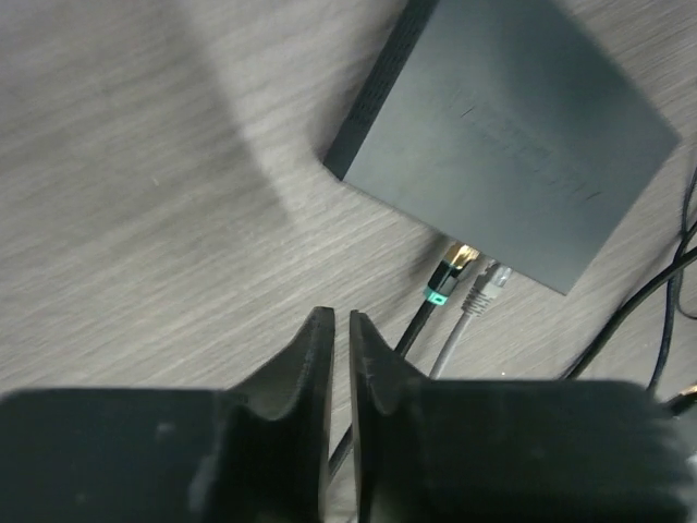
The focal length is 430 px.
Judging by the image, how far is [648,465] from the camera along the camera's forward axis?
31 mm

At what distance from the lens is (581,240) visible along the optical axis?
0.224m

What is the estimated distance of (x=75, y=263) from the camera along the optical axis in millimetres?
165

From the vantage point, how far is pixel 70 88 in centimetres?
14.0

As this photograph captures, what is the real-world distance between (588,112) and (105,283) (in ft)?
0.721

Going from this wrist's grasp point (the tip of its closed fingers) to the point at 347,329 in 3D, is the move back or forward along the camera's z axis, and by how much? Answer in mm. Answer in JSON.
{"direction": "back", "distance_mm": 30}

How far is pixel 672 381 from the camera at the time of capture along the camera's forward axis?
39.6cm

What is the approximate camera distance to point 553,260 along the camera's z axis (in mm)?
223

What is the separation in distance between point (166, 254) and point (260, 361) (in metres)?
0.075

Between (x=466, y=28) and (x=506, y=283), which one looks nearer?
(x=466, y=28)

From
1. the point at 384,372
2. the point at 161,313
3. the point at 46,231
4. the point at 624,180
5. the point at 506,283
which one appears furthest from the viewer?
the point at 506,283

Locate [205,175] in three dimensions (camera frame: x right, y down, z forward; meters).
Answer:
(-0.057, -0.035, 0.168)

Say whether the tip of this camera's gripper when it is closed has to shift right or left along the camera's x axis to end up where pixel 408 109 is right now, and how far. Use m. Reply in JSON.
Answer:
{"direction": "right", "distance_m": 0.025}

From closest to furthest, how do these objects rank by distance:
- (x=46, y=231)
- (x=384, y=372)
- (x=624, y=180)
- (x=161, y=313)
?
(x=384, y=372)
(x=46, y=231)
(x=161, y=313)
(x=624, y=180)

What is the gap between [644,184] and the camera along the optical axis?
0.727 feet

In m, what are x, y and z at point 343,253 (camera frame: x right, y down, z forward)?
(-0.003, -0.005, 0.207)

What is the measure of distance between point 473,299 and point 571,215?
65 millimetres

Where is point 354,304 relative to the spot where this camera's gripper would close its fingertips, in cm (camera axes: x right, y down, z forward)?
(0.6, 0.3, 7.4)

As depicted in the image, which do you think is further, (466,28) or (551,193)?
(551,193)

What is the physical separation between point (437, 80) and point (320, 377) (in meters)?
0.122

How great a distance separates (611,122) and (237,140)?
0.550 ft

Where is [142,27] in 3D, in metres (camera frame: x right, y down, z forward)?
(-0.068, -0.078, 0.139)

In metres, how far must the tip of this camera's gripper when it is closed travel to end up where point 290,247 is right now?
0.058

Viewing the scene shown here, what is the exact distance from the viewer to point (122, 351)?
0.189m

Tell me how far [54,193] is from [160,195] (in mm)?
35

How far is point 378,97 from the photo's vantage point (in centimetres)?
15.9
